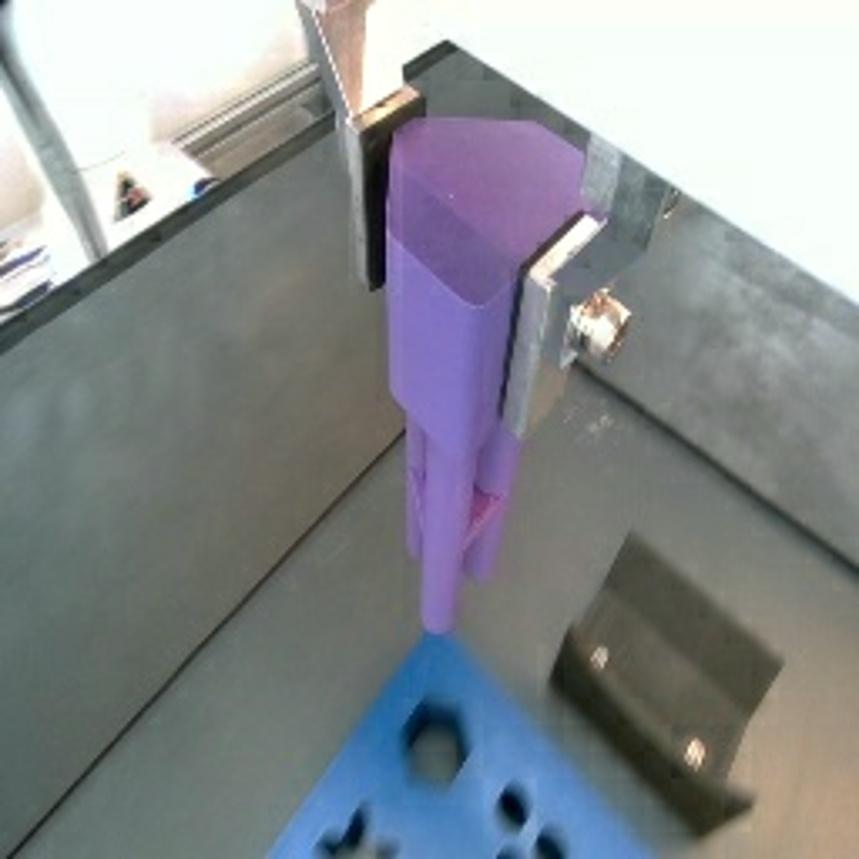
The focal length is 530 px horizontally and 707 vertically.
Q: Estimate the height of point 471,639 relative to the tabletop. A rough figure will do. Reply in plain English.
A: Its height is 0 centimetres.
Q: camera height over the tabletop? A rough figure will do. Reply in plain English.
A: The camera is at 39 centimetres.
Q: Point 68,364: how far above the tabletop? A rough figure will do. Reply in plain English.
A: Its height is 15 centimetres.
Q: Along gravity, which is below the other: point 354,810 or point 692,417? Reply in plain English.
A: Point 692,417 is lower.
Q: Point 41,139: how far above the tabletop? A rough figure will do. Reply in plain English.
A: It's 18 centimetres up.
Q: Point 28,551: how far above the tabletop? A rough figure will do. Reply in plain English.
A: It's 10 centimetres up.
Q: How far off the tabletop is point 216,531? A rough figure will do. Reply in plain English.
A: Its height is 5 centimetres.
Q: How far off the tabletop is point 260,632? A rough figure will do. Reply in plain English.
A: It's 0 centimetres up.
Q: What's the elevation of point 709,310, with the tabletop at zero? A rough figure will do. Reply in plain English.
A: It's 8 centimetres up.
